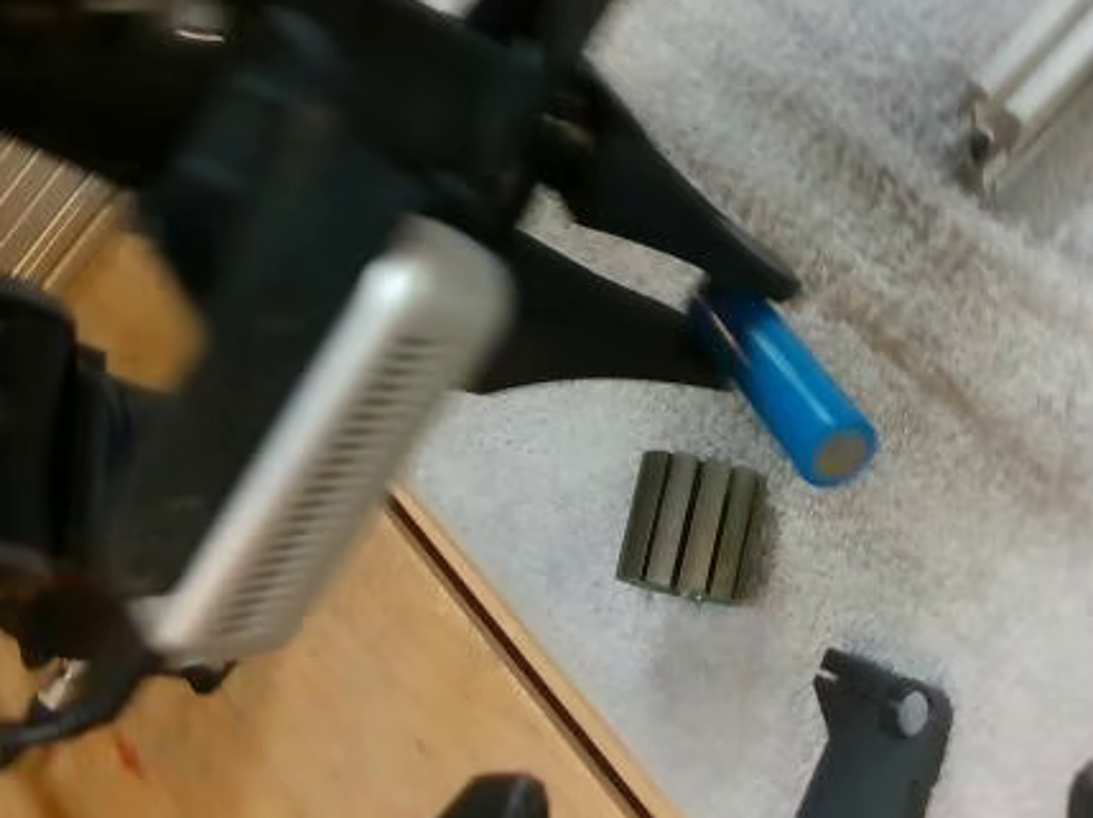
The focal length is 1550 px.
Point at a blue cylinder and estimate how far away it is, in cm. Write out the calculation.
Position in the image: (793, 393)
Opposite edges: (751, 406), (814, 354)
Apparent size = sqrt((814 - 751)^2 + (406 - 354)^2) = 82 px
Real size: about 1.8 cm
Distance = focal length * real size / apparent size = 1550 * 1.8 / 82 = 34.0 cm
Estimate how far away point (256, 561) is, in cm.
25.3
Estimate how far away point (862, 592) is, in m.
0.467
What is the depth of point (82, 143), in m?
0.281
